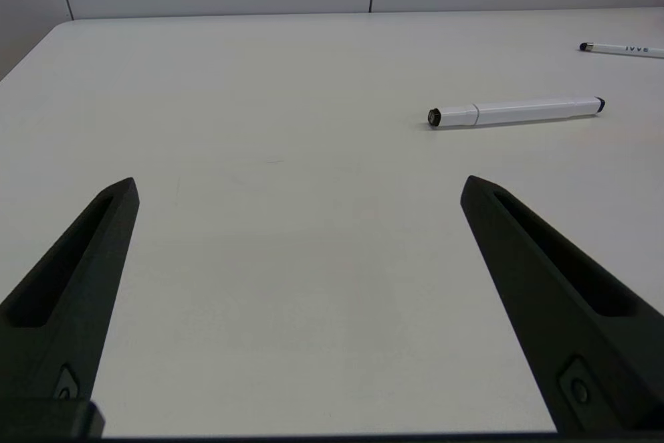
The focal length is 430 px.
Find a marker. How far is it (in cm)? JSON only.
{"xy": [494, 113], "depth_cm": 35.6}
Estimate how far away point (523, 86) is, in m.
0.413
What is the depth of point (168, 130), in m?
0.361
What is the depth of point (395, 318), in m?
0.221
